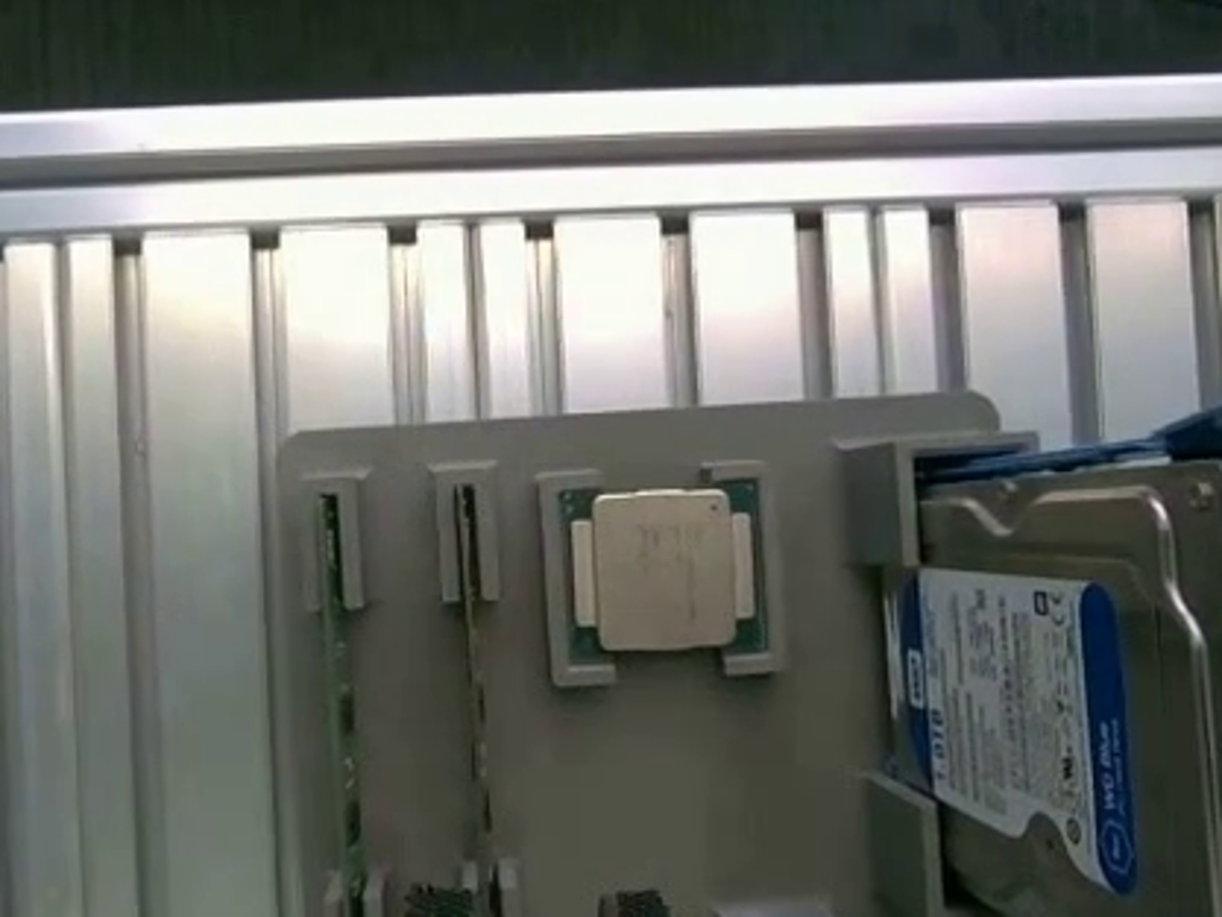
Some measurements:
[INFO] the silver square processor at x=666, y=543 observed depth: 31.4 cm
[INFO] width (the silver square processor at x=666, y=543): 3.8 cm
